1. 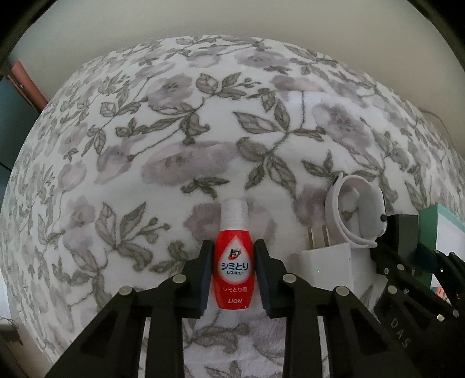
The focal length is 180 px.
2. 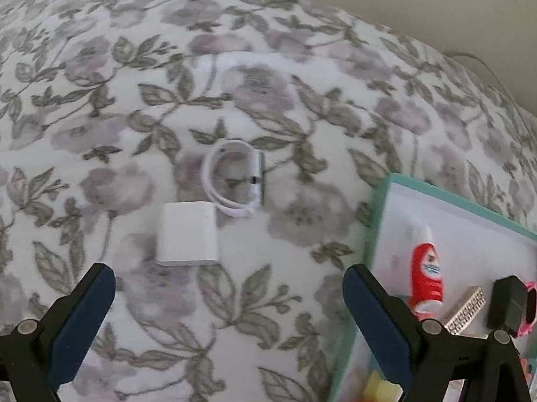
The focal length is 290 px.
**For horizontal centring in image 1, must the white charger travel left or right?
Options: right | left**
left

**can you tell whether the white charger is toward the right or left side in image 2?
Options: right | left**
left

